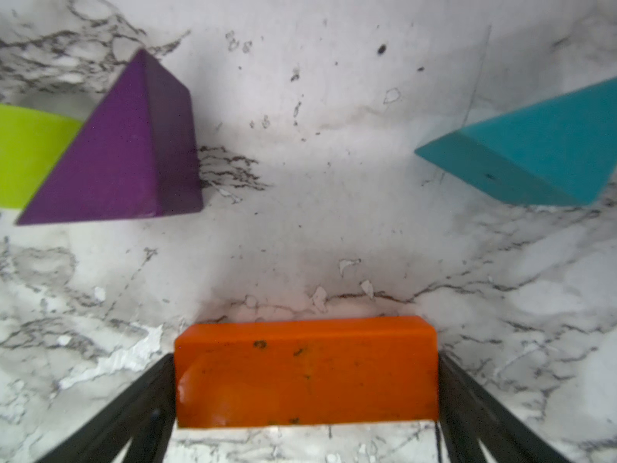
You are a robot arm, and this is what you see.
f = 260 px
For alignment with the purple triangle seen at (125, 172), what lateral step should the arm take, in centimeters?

Something like 5.0 centimeters to the left.

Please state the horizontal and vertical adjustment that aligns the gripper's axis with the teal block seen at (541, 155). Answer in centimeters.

The gripper should go 6.2 centimeters to the right and 7.3 centimeters up.

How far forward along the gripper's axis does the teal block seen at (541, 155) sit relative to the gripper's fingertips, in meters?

0.009 meters from the fingertips.

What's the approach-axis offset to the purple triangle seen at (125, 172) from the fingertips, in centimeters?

Looks like 0.6 centimeters.

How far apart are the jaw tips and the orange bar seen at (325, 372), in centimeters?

Close to 1.2 centimeters.

